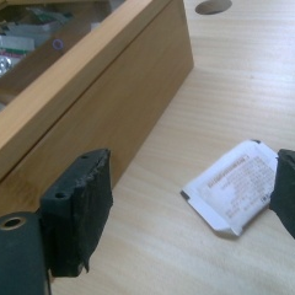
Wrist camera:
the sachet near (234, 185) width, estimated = 5 cm.
